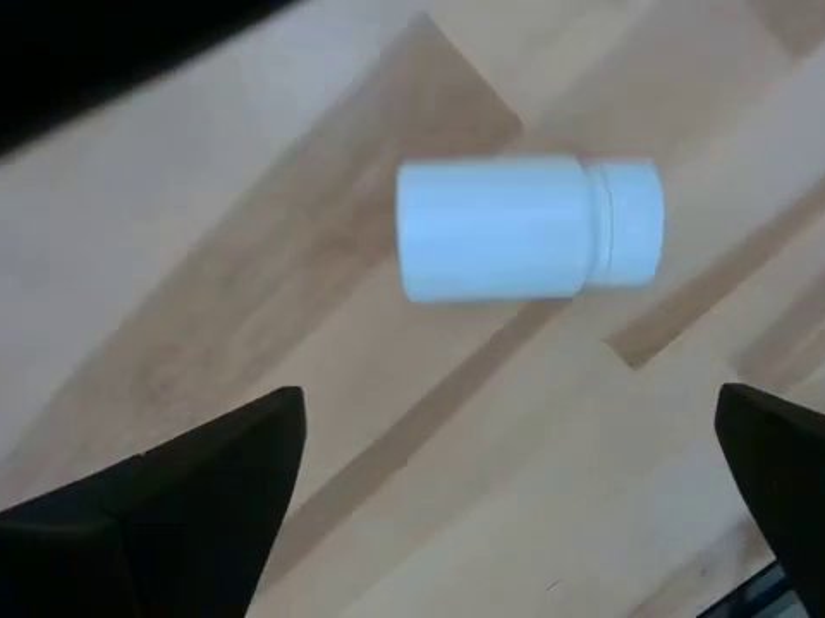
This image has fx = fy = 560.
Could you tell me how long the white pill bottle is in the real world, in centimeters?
around 7.2 cm
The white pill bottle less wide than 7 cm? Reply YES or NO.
YES
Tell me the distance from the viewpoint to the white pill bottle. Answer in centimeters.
around 15.0 cm
